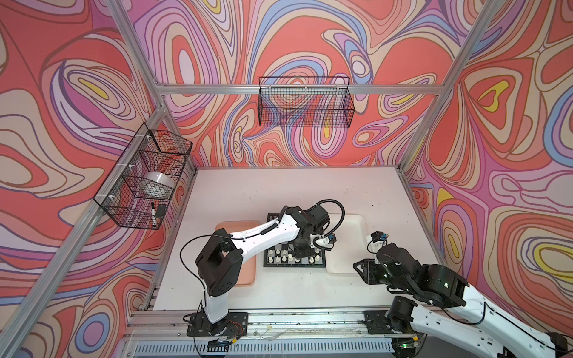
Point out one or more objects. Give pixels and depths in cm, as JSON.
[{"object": "white roll in basket", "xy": [157, 184], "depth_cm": 71.1}]
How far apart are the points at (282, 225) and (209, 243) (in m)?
0.18
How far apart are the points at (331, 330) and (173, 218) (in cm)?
84.4
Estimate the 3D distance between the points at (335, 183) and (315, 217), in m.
0.56
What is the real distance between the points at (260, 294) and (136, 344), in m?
0.42
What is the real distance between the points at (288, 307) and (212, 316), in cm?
28.4
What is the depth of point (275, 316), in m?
0.78
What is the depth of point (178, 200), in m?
1.11
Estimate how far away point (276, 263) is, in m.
0.87
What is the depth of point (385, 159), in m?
1.27
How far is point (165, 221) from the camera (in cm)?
100.3
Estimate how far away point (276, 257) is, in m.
0.87
